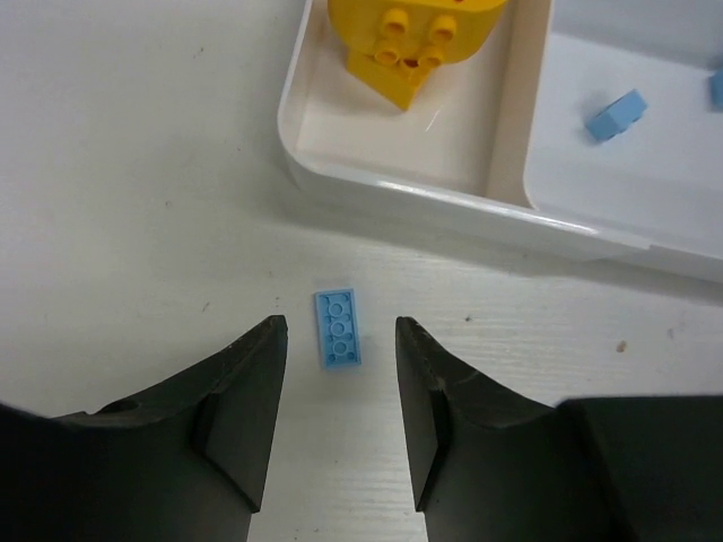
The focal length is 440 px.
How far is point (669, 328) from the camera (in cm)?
19.7
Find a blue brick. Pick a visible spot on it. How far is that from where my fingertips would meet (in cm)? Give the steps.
Where the fingertips would meet: at (346, 325), depth ≈ 14.9 cm
Blue brick: at (334, 307), depth ≈ 18.3 cm
Ahead = object depth − fingertip depth = 18.3 − 14.9 = 3.4 cm
Right of the fingertips ≈ -0.6 cm
Down from the fingertips ≈ -0.4 cm
Total distance = √(ahead² + right² + down²) = √(3.4² + (-0.6)² + (-0.4)²) = 3.5 cm
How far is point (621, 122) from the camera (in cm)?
18.0
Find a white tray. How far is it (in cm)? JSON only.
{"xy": [490, 157], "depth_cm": 19.2}
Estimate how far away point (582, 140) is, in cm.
19.5
